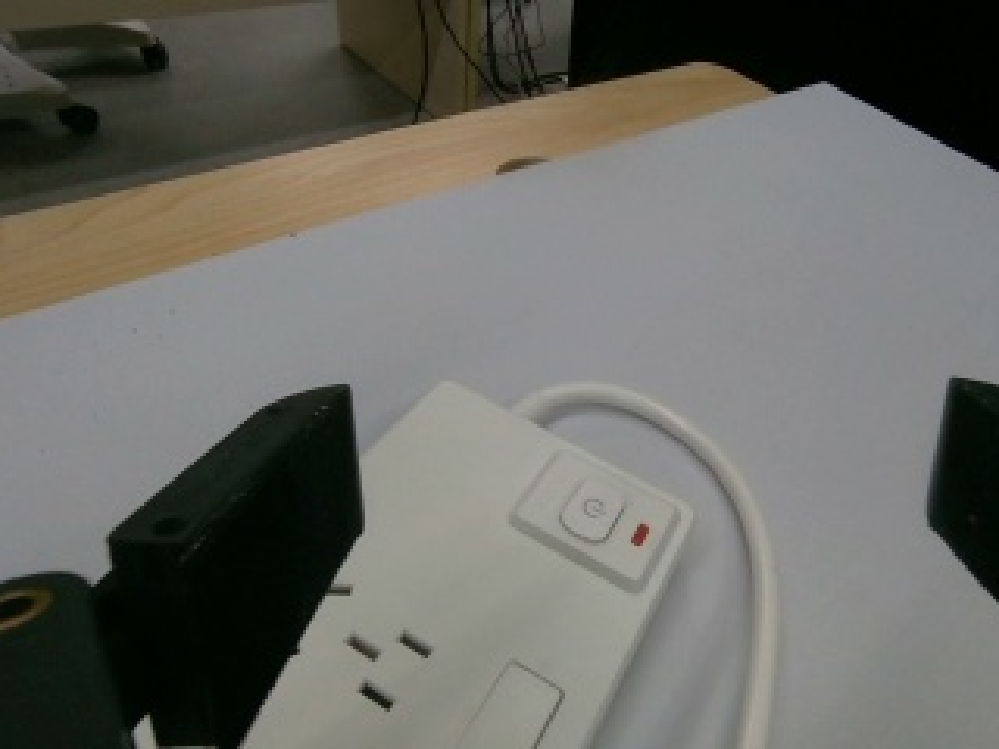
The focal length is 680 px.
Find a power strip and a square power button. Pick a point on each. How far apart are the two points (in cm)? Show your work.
Power strip: pixel (469, 638), depth ≈ 15.0 cm
Square power button: pixel (600, 516), depth ≈ 17.5 cm
Difference across the image ≈ 3.7 cm
Depth difference = 17.5 − 15.0 = 2.5 cm
Total distance = √(difference across the image² + depth difference²) = √(3.7² + 2.5²) = 4.5 cm
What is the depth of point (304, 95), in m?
1.604
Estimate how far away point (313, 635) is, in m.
0.145
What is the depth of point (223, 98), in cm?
154.5
